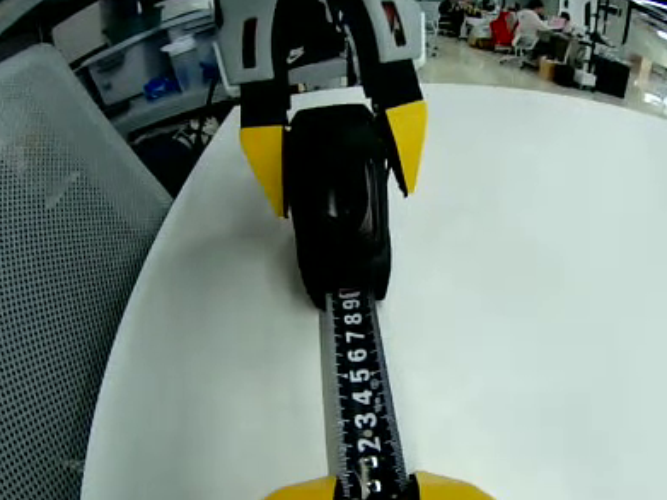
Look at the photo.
**Relative to the camera, is the blade at (x=360, y=398) nearer than the case at (x=340, y=210)? Answer yes or no.**
Yes.

**i need the depth for the surface at (x=157, y=490)
Report lengths in inches.**
4.6

**How long would a straight line from the case at (x=340, y=210) to the blade at (x=360, y=398) be in inches?**
3.1

**Distance, the surface at (x=517, y=72) to the surface at (x=220, y=154) in inches?**
176.4

**Answer this for the image: the surface at (x=220, y=154) closer to the camera than the surface at (x=161, y=449)? Answer yes or no.**
No.

**Tell me how far into the scene the surface at (x=546, y=139) sits, measured from the camera. Report lengths in inches.**
13.3

**Compute the norm of the vector from the surface at (x=282, y=120) to the surface at (x=546, y=139). Report lengths in inches.**
12.5

**Does the surface at (x=517, y=72) or the surface at (x=282, y=120) sit farther from the camera?**
surface at (x=517, y=72)

